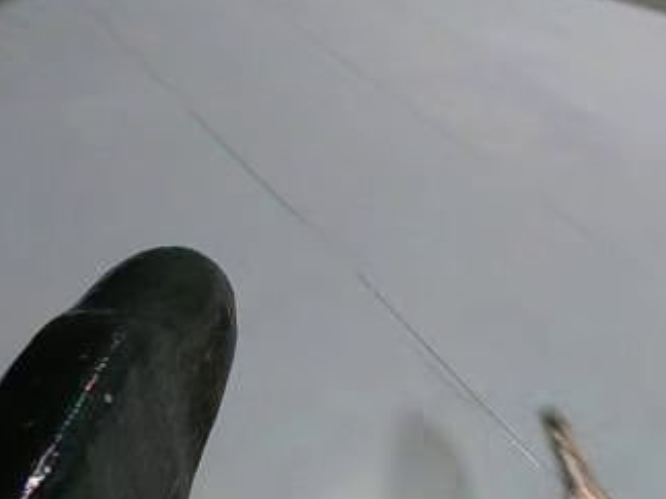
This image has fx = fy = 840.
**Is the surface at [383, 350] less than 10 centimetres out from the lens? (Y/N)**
N

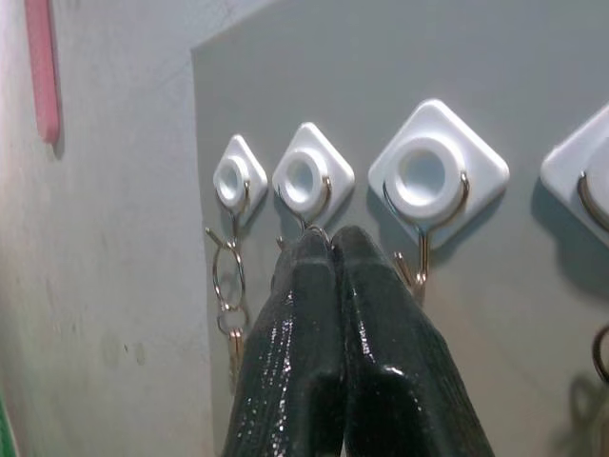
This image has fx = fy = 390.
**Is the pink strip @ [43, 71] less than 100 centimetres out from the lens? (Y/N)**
Y

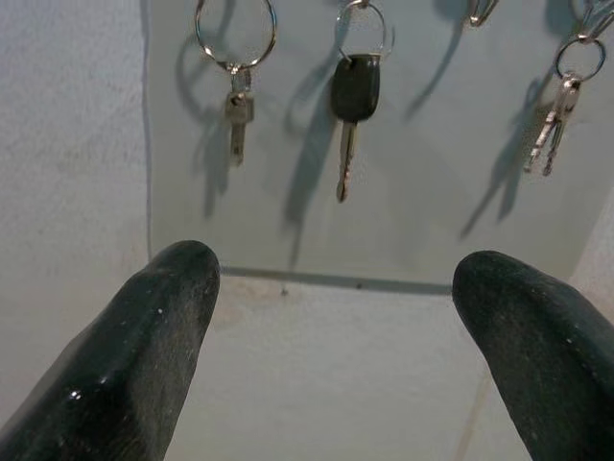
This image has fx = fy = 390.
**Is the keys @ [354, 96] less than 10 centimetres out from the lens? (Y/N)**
N

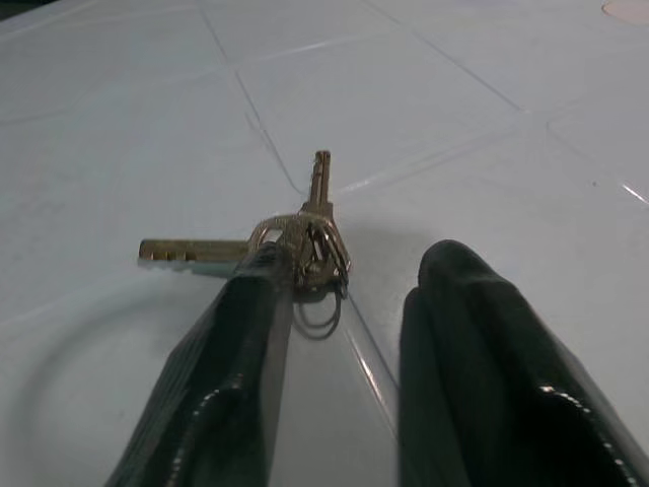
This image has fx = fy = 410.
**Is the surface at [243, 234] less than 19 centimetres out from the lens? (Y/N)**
Y

